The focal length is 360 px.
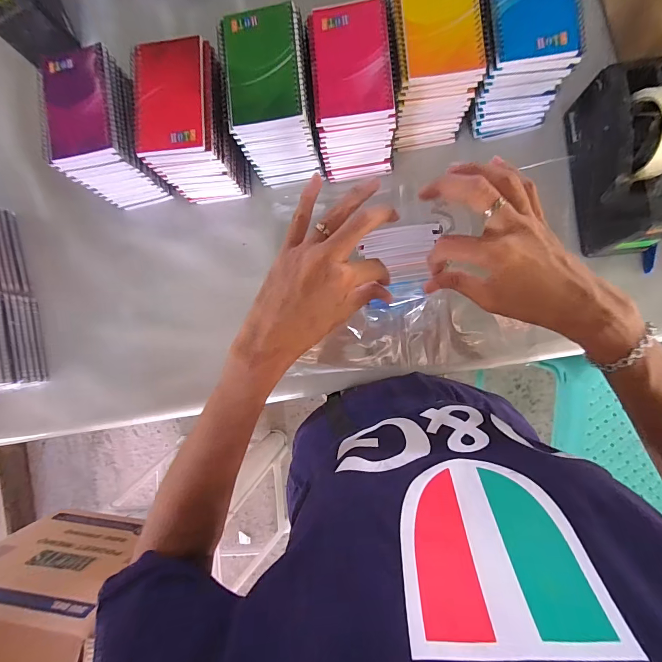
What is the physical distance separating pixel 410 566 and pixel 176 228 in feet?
1.69

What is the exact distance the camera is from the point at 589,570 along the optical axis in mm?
185

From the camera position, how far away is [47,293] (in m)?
0.54

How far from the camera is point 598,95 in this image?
1.378 ft

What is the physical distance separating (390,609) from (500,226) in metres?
0.25

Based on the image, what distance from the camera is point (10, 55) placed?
0.53 meters

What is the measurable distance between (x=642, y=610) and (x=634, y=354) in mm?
164

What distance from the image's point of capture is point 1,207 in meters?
0.54

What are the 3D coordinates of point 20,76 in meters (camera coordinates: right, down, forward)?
(-0.462, -0.378, 0.540)

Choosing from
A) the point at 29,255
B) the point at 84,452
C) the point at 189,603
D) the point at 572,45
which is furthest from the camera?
the point at 84,452

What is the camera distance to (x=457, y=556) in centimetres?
20.5

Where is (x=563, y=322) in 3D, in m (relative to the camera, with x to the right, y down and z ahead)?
(0.172, -0.007, 0.269)

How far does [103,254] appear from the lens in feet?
1.76

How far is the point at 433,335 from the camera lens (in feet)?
1.63

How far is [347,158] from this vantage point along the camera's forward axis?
18.90 inches

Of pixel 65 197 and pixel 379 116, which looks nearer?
pixel 379 116

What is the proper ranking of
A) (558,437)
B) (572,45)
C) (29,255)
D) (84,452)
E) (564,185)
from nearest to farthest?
(572,45) → (564,185) → (29,255) → (558,437) → (84,452)

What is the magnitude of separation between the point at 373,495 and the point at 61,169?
1.639 ft

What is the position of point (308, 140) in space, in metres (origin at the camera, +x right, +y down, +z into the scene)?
(-0.026, -0.227, 0.432)

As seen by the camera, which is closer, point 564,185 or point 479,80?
point 479,80

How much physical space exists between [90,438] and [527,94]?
62.09 inches

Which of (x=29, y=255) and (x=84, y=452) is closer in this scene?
(x=29, y=255)

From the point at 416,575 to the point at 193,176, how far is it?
0.48 metres
